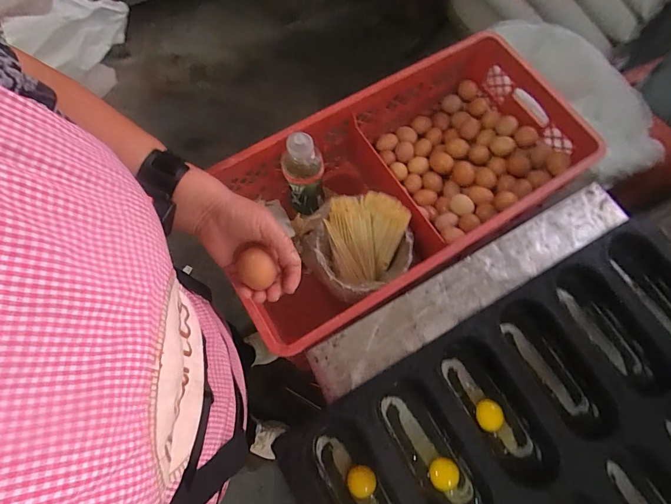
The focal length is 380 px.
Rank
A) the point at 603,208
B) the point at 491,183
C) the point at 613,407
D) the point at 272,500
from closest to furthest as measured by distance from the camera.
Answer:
the point at 613,407, the point at 603,208, the point at 491,183, the point at 272,500

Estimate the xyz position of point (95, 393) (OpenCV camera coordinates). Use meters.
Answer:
(-0.109, 0.064, 0.170)

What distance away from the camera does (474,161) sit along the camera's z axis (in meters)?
0.76

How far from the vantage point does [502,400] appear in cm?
49.0

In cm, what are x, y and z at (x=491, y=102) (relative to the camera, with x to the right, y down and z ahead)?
(33.0, -31.7, 79.3)

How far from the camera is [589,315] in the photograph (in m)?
0.52

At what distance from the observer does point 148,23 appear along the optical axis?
4.637ft

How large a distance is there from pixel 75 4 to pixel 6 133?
120.2 centimetres

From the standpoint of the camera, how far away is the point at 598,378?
19.37 inches

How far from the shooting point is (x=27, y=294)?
16.0 centimetres

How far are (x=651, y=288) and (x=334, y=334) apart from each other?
449 mm

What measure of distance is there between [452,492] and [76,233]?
0.47 meters

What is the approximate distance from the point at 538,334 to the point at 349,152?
0.47 metres

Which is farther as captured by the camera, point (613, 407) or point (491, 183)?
point (491, 183)

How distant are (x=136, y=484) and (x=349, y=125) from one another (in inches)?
25.48

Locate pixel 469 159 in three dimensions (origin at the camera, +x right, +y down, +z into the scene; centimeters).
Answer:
(27.1, -18.8, 75.9)

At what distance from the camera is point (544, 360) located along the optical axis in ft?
1.67

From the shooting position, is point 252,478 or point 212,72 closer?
point 252,478

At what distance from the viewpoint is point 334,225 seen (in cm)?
63.4

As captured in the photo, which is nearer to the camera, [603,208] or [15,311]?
[15,311]

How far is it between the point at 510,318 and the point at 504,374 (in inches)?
2.95

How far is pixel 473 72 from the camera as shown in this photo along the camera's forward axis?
2.530 ft

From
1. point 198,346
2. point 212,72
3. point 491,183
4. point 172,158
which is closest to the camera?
point 198,346
